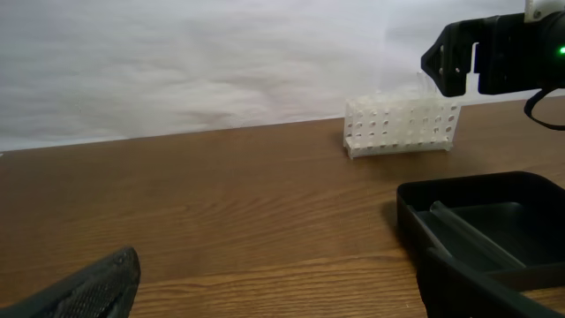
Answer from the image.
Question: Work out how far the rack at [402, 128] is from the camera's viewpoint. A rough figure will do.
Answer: From the lens, the rack at [402, 128] is about 47 cm away.

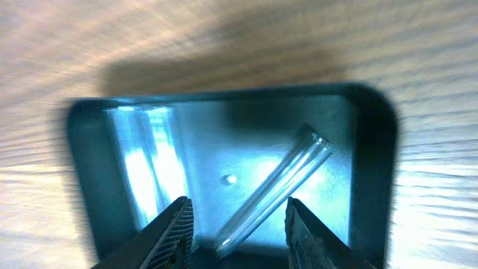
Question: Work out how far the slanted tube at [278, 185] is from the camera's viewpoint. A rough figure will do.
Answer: From the lens, the slanted tube at [278, 185] is about 17 cm away.

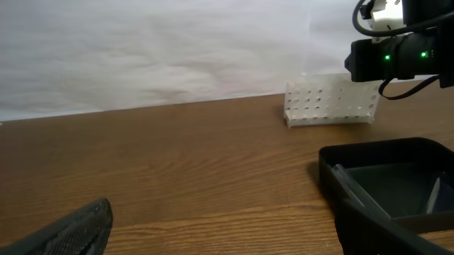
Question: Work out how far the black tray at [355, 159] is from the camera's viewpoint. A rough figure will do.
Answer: From the lens, the black tray at [355, 159] is about 35 cm away.

